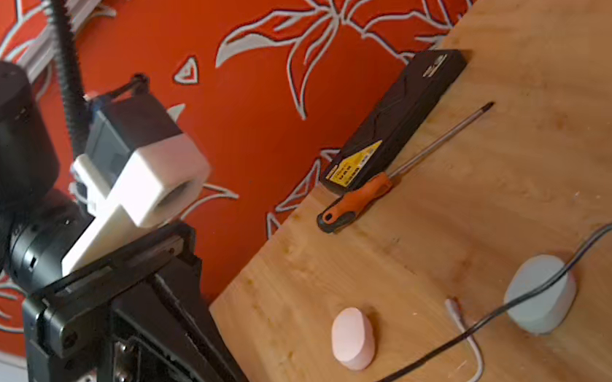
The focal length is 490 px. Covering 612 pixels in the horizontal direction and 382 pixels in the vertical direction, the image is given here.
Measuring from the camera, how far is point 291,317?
2.038 ft

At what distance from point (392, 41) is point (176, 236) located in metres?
0.66

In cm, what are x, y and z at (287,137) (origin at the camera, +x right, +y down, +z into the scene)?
(-3.5, -8.2, 80.2)

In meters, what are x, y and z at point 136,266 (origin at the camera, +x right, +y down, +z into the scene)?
(-0.083, 0.034, 0.229)

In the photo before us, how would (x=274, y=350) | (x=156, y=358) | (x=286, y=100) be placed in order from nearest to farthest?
(x=156, y=358) → (x=274, y=350) → (x=286, y=100)

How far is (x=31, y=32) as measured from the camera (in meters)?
0.60

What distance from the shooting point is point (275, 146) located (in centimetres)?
79.8

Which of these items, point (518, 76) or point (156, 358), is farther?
point (518, 76)

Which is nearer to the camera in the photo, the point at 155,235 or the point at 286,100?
the point at 155,235

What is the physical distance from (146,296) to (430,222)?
0.40 m

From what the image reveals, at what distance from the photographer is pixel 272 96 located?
770 millimetres

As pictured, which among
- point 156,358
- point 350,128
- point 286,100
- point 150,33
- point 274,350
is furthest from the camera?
point 350,128

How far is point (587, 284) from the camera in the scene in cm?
41.5

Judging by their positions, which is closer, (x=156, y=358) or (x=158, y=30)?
(x=156, y=358)

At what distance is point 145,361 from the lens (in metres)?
0.23

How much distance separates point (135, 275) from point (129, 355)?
0.04 metres

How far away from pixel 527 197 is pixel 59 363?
43.9cm

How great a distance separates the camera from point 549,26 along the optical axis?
634 mm

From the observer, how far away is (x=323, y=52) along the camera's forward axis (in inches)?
30.77

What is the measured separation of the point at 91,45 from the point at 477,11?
1.867 ft

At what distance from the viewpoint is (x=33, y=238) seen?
244mm

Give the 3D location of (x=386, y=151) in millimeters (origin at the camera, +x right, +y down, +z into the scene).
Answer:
(103, -50, 678)

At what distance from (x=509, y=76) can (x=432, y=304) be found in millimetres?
294
